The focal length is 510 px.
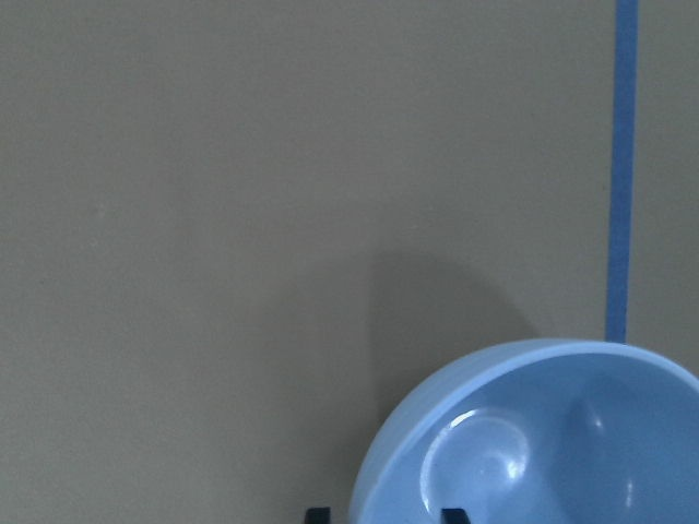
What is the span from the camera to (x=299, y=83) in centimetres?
18.4

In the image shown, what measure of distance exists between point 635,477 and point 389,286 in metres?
0.117

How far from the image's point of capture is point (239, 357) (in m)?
0.192

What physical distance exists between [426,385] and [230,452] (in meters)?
0.080

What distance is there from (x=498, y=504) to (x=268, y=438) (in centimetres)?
9.5

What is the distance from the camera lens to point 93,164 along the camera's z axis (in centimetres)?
17.4

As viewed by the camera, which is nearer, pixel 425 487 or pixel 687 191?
pixel 425 487

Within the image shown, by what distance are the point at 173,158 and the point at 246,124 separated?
0.028 meters

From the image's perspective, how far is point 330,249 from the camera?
19.4 cm

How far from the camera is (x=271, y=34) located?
0.180m

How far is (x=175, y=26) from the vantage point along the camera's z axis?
0.569ft

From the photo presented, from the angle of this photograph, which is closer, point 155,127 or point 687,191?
point 155,127

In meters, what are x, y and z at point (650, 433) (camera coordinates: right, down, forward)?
(0.112, 0.063, 0.188)

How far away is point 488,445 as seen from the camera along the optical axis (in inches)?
7.90

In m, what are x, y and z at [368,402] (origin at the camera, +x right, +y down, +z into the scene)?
(0.008, 0.056, 0.205)

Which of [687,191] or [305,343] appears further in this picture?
[687,191]

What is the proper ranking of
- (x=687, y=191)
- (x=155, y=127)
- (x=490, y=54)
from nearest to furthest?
(x=155, y=127) → (x=490, y=54) → (x=687, y=191)

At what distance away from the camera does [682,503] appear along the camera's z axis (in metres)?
0.180

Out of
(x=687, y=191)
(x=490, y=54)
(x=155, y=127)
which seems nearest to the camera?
(x=155, y=127)

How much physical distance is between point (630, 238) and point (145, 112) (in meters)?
0.200

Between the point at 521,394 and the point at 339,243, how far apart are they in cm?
9.2

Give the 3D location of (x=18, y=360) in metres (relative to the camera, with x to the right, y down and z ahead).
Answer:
(-0.117, 0.034, 0.178)

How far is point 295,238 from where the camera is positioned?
0.191 metres
